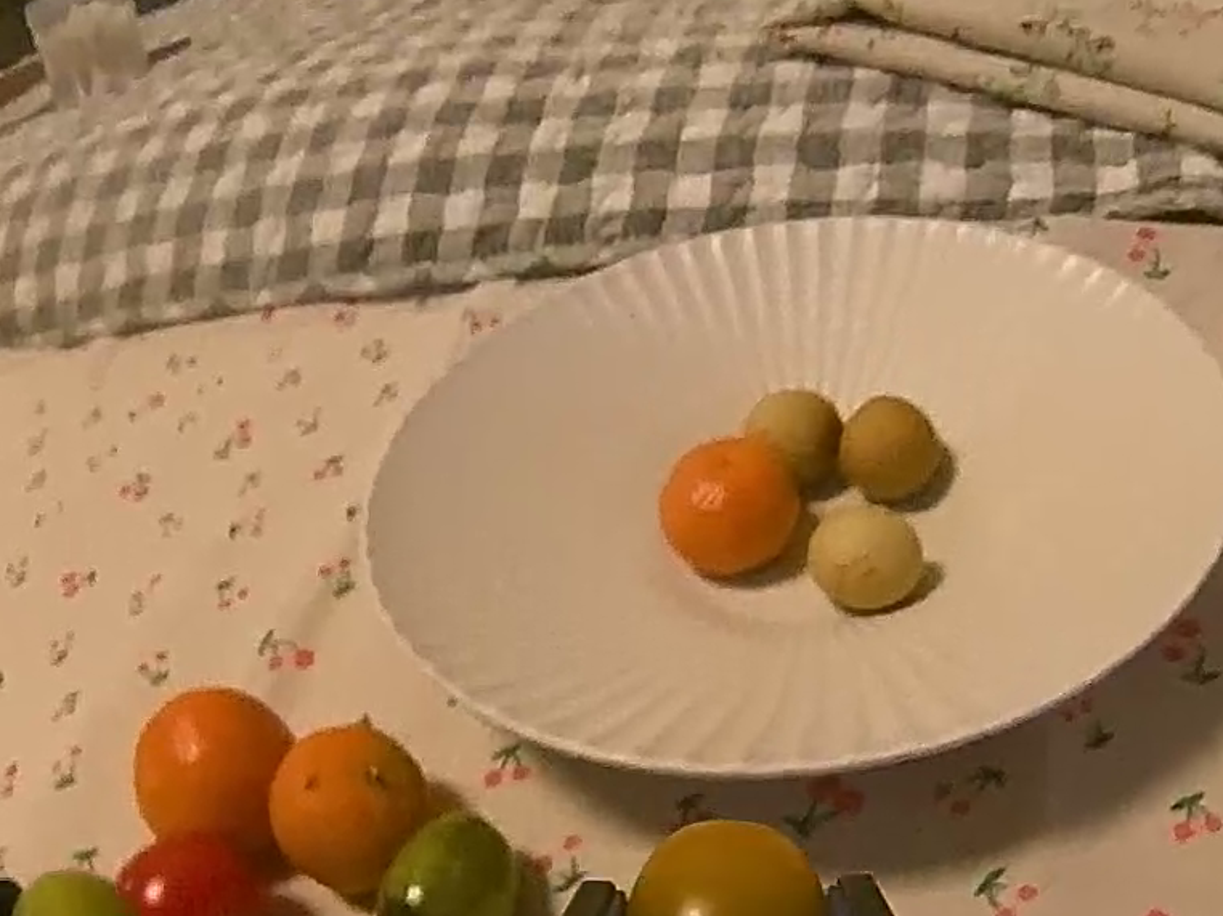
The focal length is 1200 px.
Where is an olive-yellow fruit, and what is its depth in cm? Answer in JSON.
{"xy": [888, 448], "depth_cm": 30.3}
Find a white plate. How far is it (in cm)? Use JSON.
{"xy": [522, 563], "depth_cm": 29.4}
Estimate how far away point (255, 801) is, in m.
0.252
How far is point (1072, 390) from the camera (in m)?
0.304
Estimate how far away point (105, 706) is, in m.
0.313
